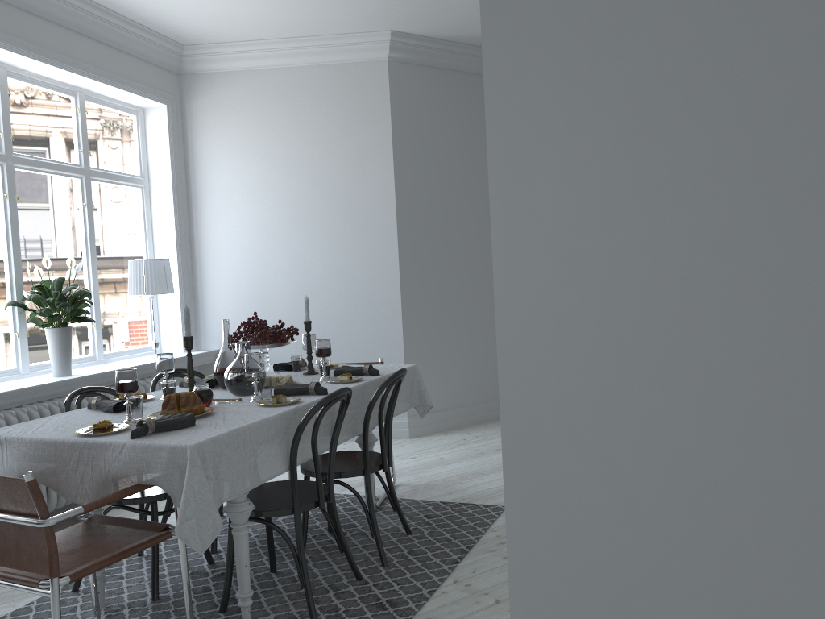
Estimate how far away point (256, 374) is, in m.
3.115
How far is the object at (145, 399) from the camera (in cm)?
335.4
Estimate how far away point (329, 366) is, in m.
4.245
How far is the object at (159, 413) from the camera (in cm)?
287.0
